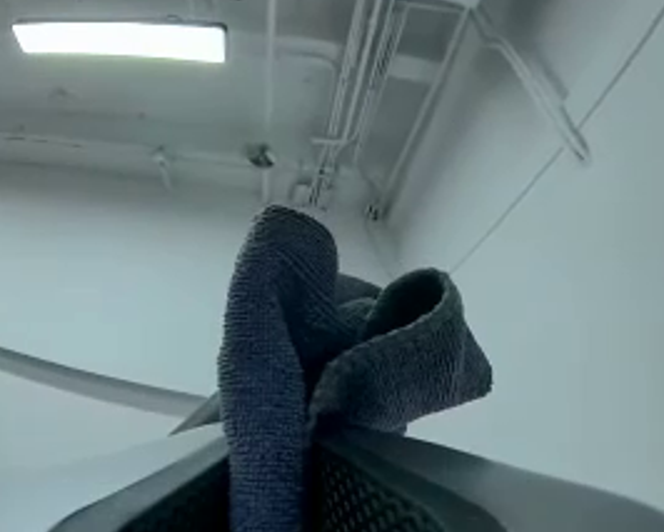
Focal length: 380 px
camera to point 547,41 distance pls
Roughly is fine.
1.2 m.

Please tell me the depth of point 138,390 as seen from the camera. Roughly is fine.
2.3 m.

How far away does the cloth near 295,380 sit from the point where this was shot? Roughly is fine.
0.1 m.

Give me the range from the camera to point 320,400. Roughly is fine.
0.1 m.

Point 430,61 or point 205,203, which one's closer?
Point 430,61.

